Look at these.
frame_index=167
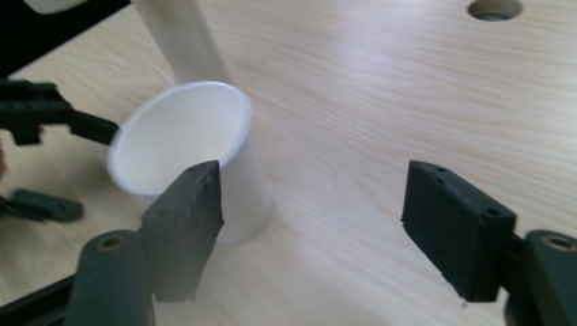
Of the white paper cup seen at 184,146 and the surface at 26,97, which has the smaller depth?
the white paper cup seen at 184,146
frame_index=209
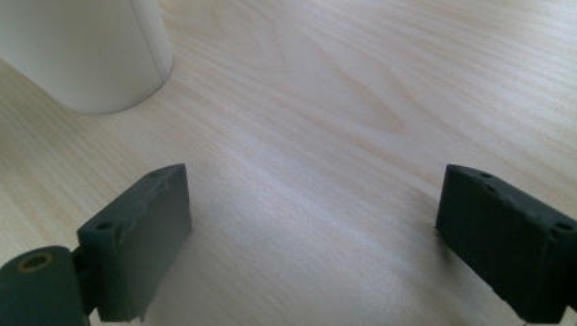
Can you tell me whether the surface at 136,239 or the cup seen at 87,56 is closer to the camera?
the surface at 136,239
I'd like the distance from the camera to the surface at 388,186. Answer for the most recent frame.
about 10.9 centimetres
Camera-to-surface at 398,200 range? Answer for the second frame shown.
about 10.7 centimetres
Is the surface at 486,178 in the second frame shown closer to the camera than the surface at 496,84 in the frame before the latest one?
yes
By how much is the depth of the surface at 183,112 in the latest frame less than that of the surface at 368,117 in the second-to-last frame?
13.0 centimetres
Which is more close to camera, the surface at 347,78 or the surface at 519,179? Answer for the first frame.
the surface at 519,179
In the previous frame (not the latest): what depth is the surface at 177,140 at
about 18.1 centimetres
